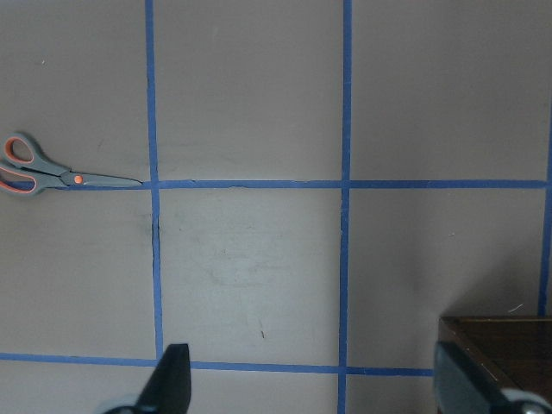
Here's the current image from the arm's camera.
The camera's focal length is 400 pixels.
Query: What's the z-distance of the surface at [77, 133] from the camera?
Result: Roughly 51.2 centimetres
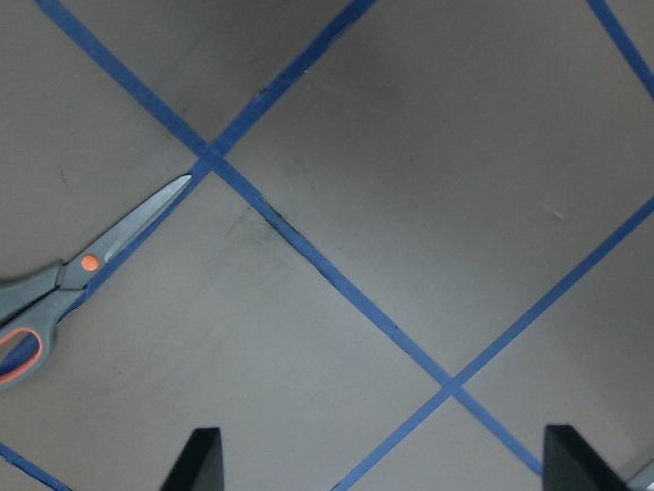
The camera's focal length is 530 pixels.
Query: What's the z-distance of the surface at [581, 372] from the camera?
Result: Roughly 40.2 centimetres
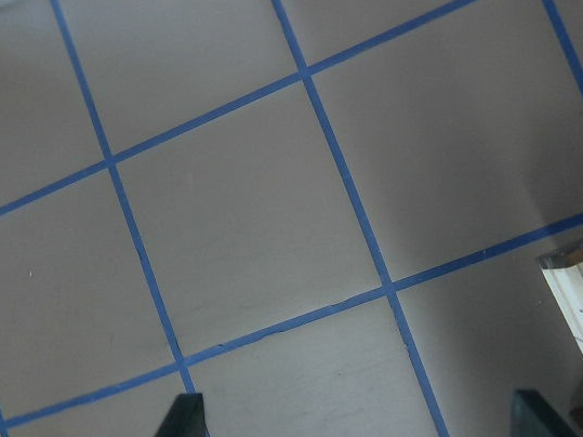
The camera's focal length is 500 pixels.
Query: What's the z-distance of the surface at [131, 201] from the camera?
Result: Roughly 57.1 centimetres
